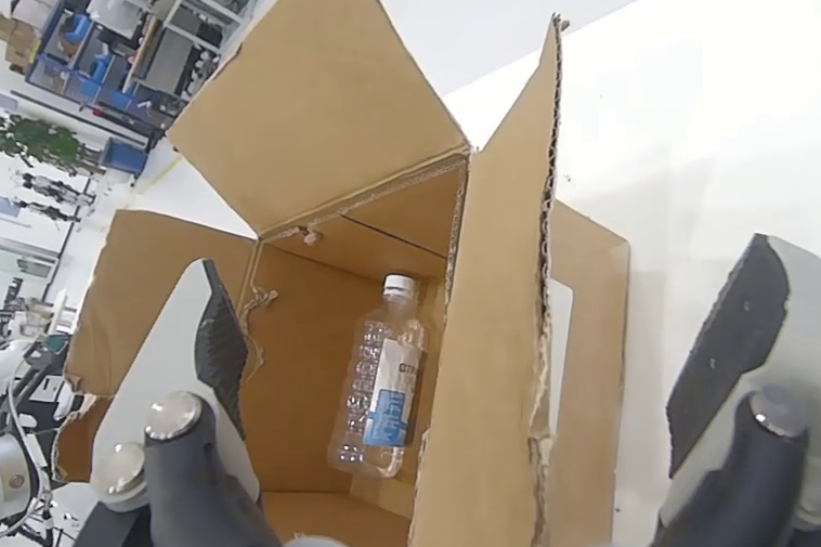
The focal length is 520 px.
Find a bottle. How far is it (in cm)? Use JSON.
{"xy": [372, 435], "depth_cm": 43.8}
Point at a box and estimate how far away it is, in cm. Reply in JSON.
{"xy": [318, 133], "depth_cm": 33.0}
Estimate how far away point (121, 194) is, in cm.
579.7
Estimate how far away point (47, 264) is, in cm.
575.5
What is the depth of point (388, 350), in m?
0.461
